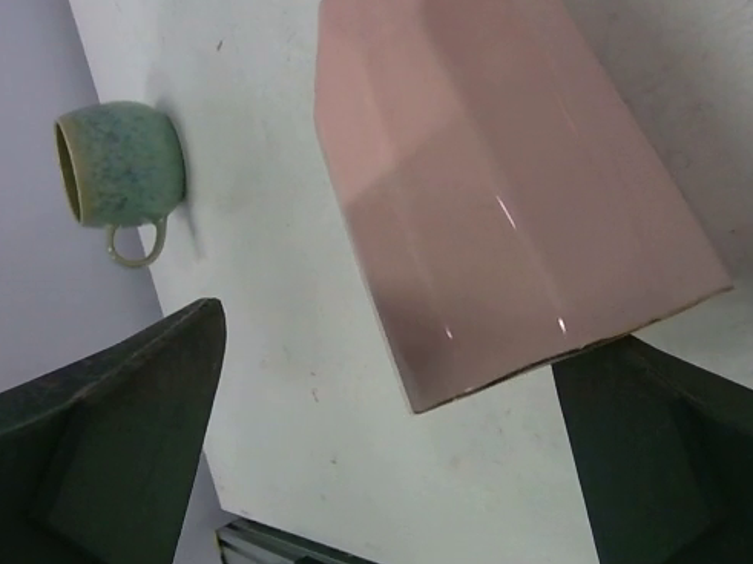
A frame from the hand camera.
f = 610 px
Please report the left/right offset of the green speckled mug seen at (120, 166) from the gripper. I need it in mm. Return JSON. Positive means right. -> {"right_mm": -219}
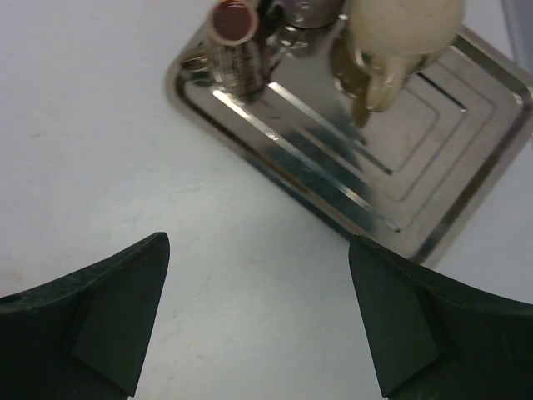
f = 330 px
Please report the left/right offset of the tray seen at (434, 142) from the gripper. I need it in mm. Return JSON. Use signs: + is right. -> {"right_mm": 186}
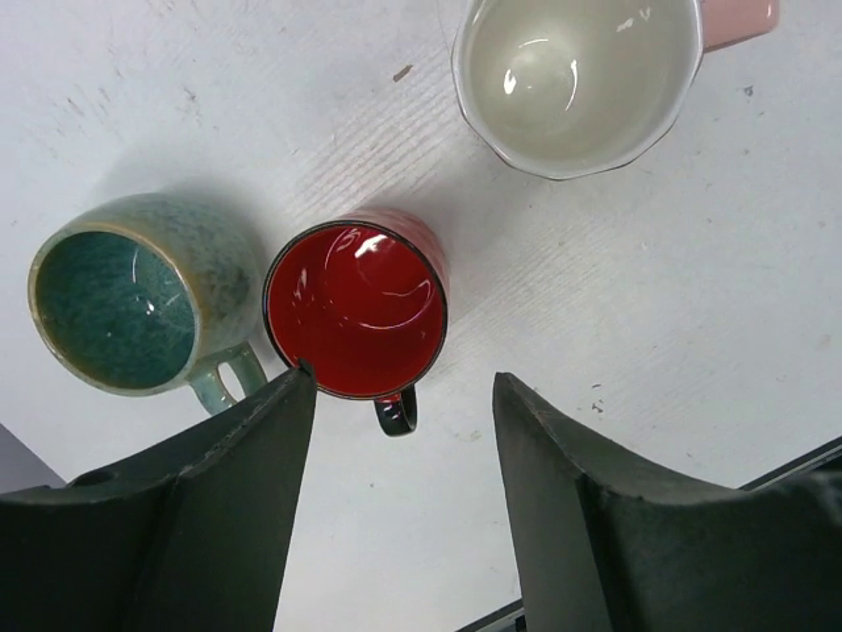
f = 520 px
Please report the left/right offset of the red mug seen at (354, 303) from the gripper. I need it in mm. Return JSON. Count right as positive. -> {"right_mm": -36}
